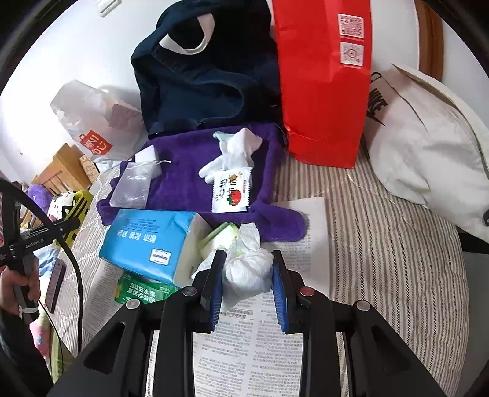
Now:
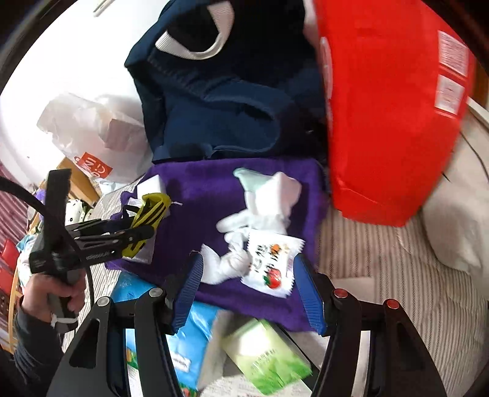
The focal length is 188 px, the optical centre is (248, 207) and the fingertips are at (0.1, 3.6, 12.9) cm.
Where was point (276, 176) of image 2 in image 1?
[241, 130]
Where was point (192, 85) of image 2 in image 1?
[184, 73]
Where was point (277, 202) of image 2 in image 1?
[242, 145]
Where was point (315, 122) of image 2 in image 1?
[277, 98]
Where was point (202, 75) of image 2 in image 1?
[190, 66]
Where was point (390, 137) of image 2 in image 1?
[312, 88]
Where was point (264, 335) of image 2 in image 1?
[231, 232]
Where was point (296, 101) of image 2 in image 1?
[260, 82]
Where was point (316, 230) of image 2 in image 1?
[274, 168]
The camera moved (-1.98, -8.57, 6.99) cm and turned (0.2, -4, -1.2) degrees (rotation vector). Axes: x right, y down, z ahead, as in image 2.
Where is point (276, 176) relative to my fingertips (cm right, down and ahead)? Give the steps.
In image 1: (241, 130)
Lens distortion: too large to triangulate
Estimated depth ≈ 20.8 cm
Right of the camera ≈ 3.2 cm
Down from the camera ≈ -3.6 cm
From the fingertips = (right, down, depth) - fingertips = (3.2, -3.6, 20.8) - (0.1, 3.6, 12.9) = (3.1, -7.2, 7.9) cm
Between the fingers? no
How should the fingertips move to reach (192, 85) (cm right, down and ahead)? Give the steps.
In image 1: (184, 73)
Lens distortion: too large to triangulate
Estimated depth ≈ 22.5 cm
Right of the camera ≈ -8.1 cm
Down from the camera ≈ -18.0 cm
From the fingertips = (right, down, depth) - fingertips = (-8.1, -18.0, 22.5) - (0.1, 3.6, 12.9) = (-8.2, -21.6, 9.6) cm
Between the fingers? no
